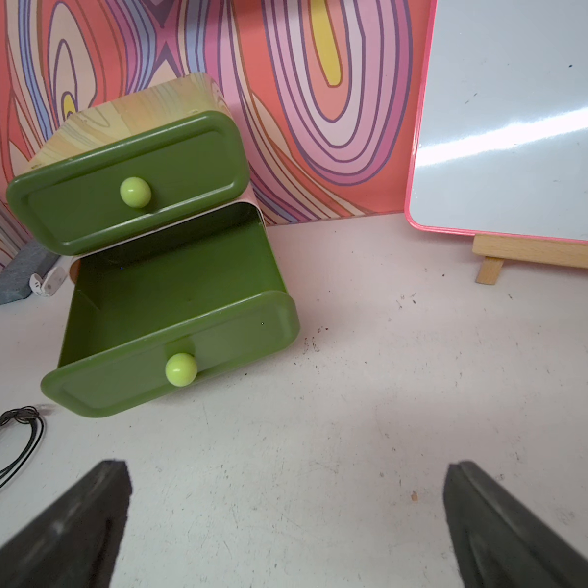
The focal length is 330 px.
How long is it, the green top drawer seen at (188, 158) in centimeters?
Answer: Approximately 20 cm.
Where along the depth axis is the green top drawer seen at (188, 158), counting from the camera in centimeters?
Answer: Approximately 30 cm.
